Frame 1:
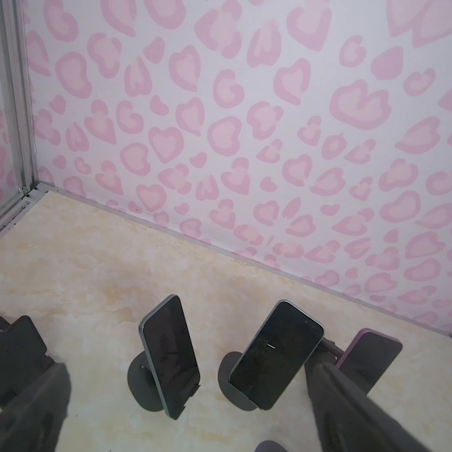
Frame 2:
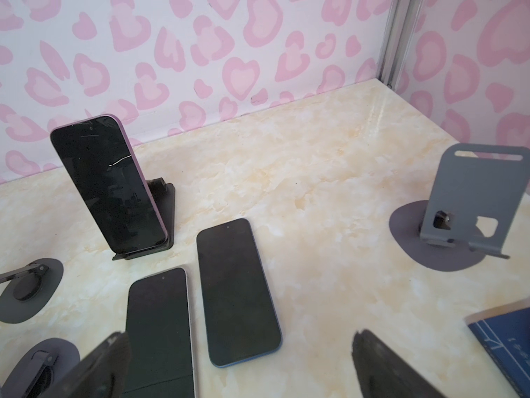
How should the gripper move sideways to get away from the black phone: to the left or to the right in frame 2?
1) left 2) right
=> 2) right
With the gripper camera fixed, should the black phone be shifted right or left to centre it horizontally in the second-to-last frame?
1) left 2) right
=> 1) left
